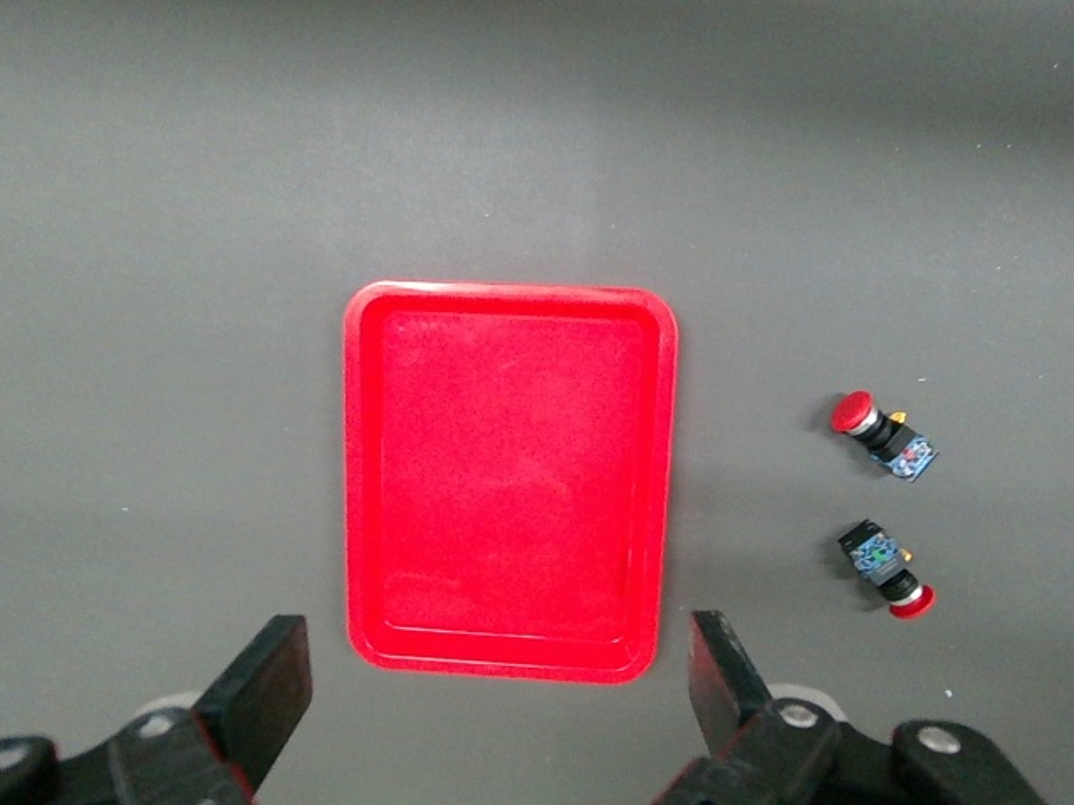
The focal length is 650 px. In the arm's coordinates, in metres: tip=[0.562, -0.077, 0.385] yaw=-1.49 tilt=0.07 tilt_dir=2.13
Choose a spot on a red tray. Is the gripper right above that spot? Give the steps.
Red tray: pixel (509, 406)
Going straight down, the gripper lands at: (559, 427)
Error right in the image ≈ -0.043 m
Error up in the image ≈ 0.019 m
Image right, in the arm's axes = (cos(yaw), sin(yaw)) = (cos(-1.49), sin(-1.49)) = (0.081, -0.997)
Image up, in the arm's axes = (-sin(yaw), cos(yaw)) = (0.997, 0.081)
Move = error right × image right + error up × image up = -0.043 × (0.081, -0.997) + 0.019 × (0.997, 0.081) = (0.015, 0.044) m
Goal = tip + move = (0.562, -0.077) + (0.015, 0.044) = (0.577, -0.033) m
Distance to move = √(0.015² + 0.044²) = 0.046 m
Lined up (within 0.02 m)? 0.046 ≥ 0.02, so no
